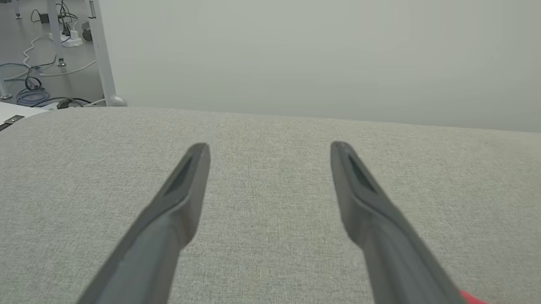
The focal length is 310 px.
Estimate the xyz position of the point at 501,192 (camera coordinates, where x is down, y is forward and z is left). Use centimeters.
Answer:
(4.5, 35.0, -25.7)

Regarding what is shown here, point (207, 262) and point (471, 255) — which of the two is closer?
point (207, 262)

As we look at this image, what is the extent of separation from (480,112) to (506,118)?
0.071 metres

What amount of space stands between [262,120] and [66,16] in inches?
83.96

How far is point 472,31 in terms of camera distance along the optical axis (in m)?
0.601

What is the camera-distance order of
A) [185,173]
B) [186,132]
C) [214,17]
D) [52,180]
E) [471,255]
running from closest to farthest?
[185,173], [471,255], [52,180], [186,132], [214,17]

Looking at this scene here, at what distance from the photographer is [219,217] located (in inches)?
11.15

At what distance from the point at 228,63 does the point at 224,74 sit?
2.6cm

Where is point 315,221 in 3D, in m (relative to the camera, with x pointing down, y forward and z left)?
(0.064, 0.289, -0.041)

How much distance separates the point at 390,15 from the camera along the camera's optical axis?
0.583 m

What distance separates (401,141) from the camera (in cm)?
42.7

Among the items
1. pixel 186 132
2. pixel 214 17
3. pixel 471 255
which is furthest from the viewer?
pixel 214 17

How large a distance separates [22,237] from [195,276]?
0.155 metres

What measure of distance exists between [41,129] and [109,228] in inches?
9.17

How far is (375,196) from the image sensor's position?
84 millimetres

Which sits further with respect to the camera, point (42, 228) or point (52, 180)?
point (52, 180)

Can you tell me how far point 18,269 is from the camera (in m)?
0.227

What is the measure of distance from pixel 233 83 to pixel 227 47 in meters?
0.082

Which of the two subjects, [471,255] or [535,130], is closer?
[471,255]

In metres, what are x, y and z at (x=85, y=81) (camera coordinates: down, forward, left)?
(-0.314, 1.300, 0.820)

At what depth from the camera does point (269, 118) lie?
452mm

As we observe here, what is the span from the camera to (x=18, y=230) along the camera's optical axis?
9.99 inches

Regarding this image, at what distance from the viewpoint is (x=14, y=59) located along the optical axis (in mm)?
1442
